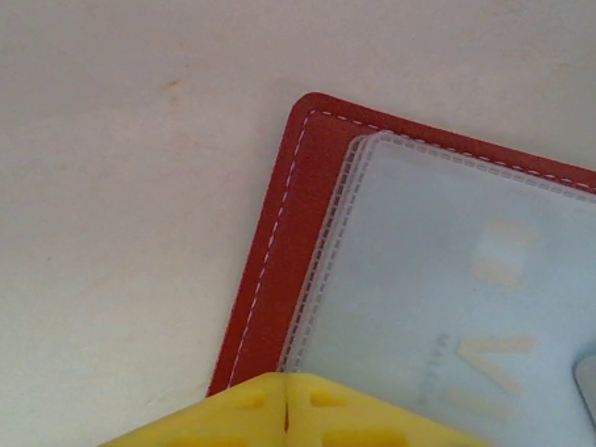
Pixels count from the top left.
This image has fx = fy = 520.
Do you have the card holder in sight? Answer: Yes
